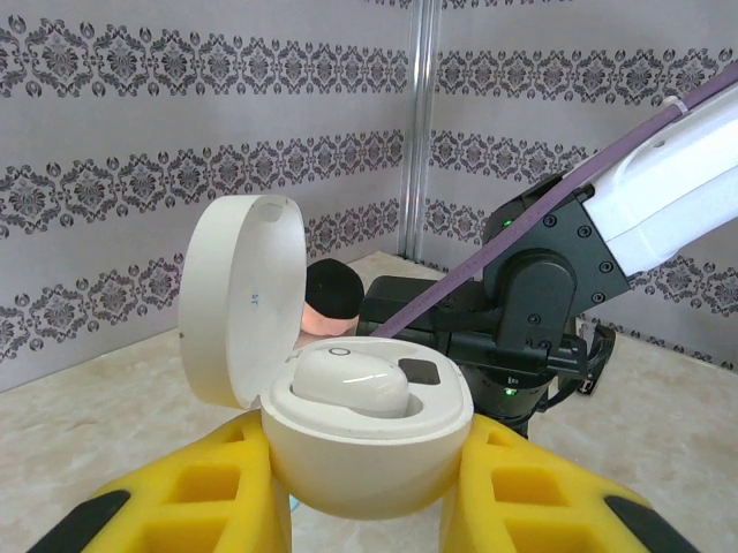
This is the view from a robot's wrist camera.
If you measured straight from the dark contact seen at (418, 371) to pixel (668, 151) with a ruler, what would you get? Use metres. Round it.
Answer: 0.19 metres
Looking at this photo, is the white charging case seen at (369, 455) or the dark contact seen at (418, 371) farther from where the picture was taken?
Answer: My answer is the dark contact.
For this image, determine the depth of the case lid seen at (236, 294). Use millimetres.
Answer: Its depth is about 72 millimetres.
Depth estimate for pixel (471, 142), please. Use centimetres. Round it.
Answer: Around 82 centimetres.
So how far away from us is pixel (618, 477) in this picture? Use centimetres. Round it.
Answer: Around 41 centimetres.
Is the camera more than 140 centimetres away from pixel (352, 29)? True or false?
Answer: false
